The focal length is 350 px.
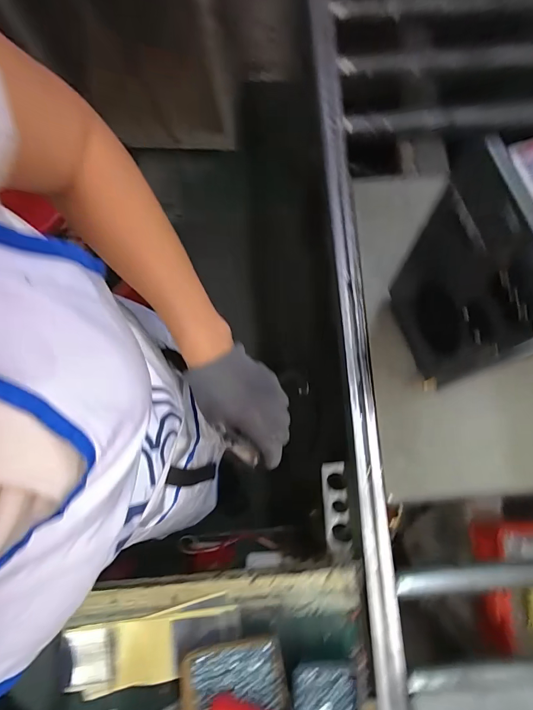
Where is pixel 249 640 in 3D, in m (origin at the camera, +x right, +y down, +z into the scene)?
(-0.023, 0.425, 0.457)

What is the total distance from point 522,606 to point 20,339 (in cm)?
94.4

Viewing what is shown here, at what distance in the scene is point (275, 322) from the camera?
5.407ft

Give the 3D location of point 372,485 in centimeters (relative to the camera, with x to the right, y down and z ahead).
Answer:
(18.6, 23.2, 55.9)

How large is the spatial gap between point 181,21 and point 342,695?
165.3 centimetres

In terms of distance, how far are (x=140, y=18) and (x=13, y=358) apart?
1439 millimetres

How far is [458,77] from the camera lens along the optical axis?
34.26 inches

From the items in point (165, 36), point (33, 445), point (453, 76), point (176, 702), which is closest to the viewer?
point (33, 445)

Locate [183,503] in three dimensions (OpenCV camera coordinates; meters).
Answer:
(-0.130, 0.251, 0.553)

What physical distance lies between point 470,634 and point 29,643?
852 mm

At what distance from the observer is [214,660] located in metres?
0.452

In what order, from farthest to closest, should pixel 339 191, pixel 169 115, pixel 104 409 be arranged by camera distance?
pixel 169 115
pixel 339 191
pixel 104 409

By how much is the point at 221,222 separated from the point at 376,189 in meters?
1.077

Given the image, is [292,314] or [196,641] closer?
[196,641]

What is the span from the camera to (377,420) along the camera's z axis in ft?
1.982

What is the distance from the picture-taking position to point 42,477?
16.4cm

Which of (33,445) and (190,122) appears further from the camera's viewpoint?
(190,122)

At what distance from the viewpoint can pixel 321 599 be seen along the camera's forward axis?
48.2 cm

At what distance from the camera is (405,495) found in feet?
1.803

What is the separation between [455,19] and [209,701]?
142.6 centimetres

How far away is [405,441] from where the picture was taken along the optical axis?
1.911ft

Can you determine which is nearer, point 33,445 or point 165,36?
point 33,445

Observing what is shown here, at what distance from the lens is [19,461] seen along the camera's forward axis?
0.158 m
